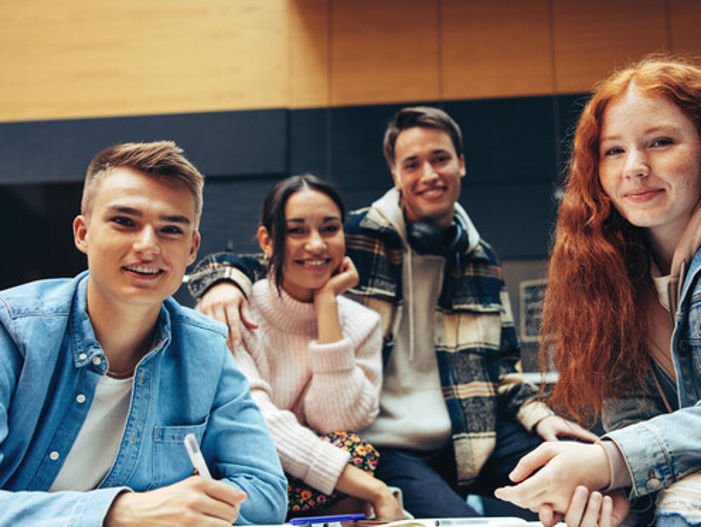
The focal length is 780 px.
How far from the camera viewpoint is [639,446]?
1059 mm

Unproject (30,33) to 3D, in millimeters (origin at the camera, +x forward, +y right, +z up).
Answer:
(4556, -1835, 1324)

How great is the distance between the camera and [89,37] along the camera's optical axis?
14.8 feet

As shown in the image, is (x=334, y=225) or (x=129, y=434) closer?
(x=129, y=434)

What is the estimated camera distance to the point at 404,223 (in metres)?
2.28

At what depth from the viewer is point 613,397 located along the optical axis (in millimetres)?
1392

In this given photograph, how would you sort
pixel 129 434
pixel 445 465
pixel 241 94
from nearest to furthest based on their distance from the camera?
1. pixel 129 434
2. pixel 445 465
3. pixel 241 94

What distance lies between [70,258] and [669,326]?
346cm

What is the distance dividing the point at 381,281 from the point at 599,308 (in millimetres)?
883

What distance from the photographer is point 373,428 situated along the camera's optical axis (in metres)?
2.02

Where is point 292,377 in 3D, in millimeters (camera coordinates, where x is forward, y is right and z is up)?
(1953, -144, -284)

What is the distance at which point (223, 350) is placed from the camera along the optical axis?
1.48m

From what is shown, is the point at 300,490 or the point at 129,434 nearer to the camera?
the point at 129,434

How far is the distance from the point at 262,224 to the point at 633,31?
2.74 m

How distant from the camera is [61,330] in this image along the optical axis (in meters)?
1.30

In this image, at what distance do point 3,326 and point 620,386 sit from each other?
41.5 inches

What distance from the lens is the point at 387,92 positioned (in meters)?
4.16

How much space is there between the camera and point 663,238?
1395 millimetres

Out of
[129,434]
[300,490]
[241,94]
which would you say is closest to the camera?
[129,434]

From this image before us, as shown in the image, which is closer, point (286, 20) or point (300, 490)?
point (300, 490)

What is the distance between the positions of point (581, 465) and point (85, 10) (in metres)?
4.31

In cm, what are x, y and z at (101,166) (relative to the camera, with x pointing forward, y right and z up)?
(147, -46, 18)

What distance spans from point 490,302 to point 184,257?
1.07 m
